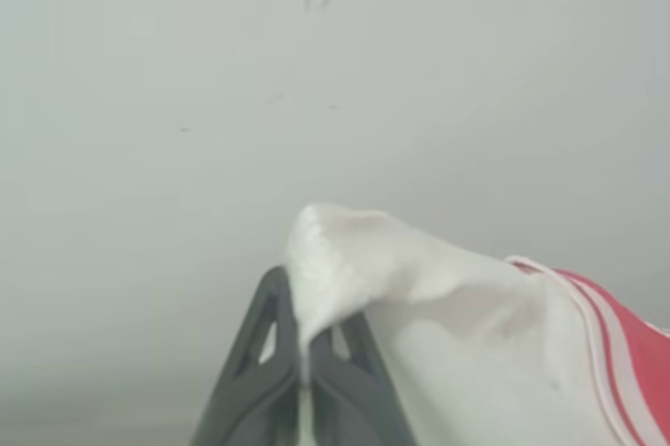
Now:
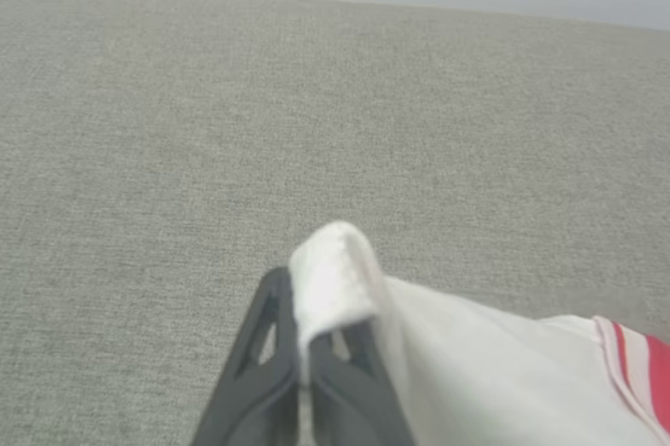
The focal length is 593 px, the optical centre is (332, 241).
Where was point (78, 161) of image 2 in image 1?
out of view
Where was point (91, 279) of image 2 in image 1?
out of view
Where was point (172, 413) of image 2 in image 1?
out of view
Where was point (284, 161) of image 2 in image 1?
out of view
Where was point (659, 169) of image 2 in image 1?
out of view
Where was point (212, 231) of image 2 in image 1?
out of view
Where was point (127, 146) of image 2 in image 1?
out of view
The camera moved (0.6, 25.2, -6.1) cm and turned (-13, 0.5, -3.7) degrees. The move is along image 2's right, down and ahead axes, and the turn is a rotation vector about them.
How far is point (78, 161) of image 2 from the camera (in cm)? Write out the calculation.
In image 1: out of view, so can't triangulate
Depth ≈ 28.2 cm
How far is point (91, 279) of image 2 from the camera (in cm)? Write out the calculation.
In image 1: out of view, so can't triangulate
Depth ≈ 23.3 cm
